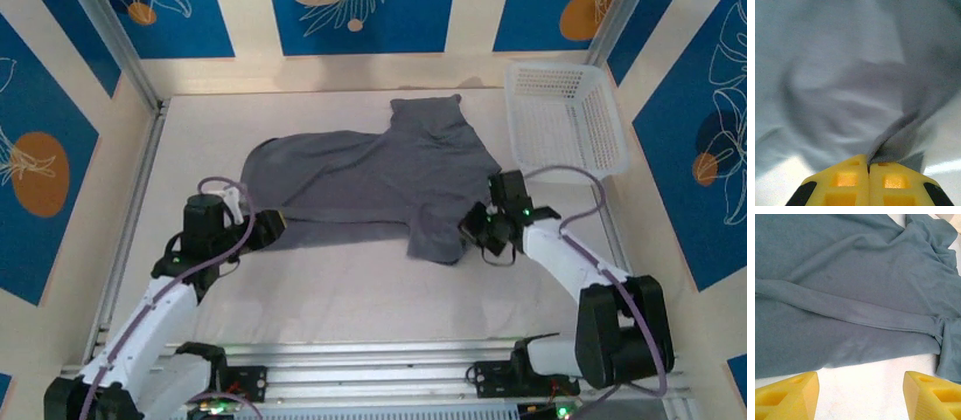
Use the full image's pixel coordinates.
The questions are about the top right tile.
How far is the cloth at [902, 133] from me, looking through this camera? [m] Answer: 0.115 m.
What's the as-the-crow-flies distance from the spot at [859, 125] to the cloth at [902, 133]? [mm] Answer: 50 mm.
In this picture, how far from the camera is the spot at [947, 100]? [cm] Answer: 11.4 cm.
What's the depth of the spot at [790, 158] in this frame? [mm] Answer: 241 mm.
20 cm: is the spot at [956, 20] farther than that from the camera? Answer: No.
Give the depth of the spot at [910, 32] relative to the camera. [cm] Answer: 11.5 cm.
